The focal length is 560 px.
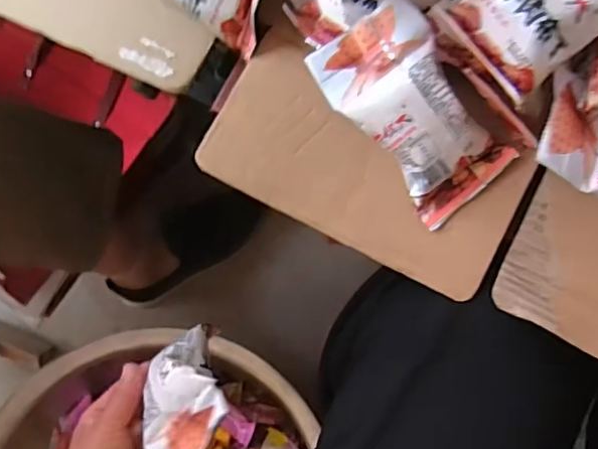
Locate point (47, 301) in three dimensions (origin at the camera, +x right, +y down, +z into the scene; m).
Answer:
(-0.311, 0.100, 0.776)

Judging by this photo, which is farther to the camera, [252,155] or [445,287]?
[252,155]

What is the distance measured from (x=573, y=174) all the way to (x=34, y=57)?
72.8 cm

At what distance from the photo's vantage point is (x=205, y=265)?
34.78 inches

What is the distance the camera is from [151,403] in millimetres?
470

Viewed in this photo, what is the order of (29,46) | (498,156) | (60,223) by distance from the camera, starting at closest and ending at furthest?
(498,156) → (60,223) → (29,46)

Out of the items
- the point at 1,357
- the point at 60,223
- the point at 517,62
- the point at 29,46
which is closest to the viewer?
the point at 517,62

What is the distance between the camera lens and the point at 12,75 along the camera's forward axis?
0.820 meters

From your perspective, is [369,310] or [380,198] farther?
[369,310]

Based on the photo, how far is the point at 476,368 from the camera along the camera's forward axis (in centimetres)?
35.7

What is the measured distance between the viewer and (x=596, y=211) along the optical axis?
0.358 meters

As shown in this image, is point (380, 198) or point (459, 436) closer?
point (459, 436)

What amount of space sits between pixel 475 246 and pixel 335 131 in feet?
0.423

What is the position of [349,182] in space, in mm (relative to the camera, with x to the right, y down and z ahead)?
(38, -29, 399)

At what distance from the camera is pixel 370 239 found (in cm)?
38.6

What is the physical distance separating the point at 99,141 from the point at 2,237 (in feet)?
0.408

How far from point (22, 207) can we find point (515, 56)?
45.7 cm

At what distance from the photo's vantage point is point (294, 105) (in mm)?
419

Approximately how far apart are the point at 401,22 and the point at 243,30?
0.124 m

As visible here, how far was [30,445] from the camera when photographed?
0.760m

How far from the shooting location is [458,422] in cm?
35.2

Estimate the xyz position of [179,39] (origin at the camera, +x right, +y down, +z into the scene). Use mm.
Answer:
(-84, -135, 447)

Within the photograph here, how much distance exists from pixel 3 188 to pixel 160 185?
0.270m
